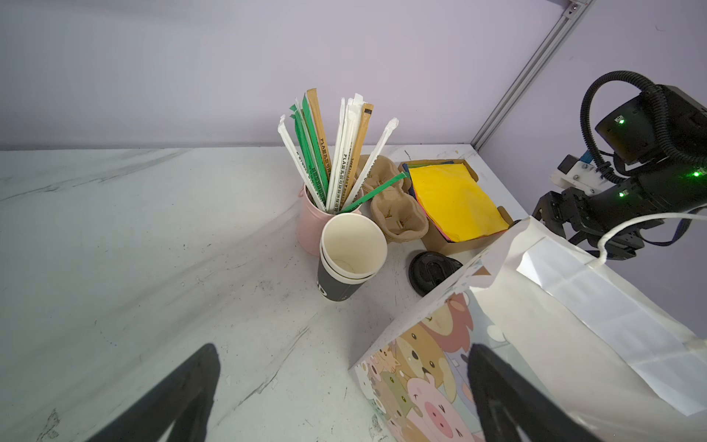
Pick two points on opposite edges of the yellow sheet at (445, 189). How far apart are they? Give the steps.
True span ≈ 19.0 cm
Edges: (426, 165), (481, 235)
Apparent span = √((481 - 426)² + (235 - 165)²) = 89 px
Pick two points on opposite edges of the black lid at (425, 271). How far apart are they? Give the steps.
True span ≈ 8.3 cm
Edges: (410, 283), (445, 256)
Apparent span = √((445 - 410)² + (283 - 256)²) = 44 px
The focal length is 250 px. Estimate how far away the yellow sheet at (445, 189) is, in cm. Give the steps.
Distance = focal length × true span / apparent span = 250 × 19.0 / 89 = 53.4 cm
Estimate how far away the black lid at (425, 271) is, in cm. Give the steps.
Distance = focal length × true span / apparent span = 250 × 8.3 / 44 = 47.2 cm
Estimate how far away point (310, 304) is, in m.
0.39
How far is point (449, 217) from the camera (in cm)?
50.9
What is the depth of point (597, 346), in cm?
21.5
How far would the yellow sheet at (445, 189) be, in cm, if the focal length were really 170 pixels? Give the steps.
Distance = focal length × true span / apparent span = 170 × 19.0 / 89 = 36.3 cm
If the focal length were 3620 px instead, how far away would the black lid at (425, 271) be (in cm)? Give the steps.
Distance = focal length × true span / apparent span = 3620 × 8.3 / 44 = 682.9 cm
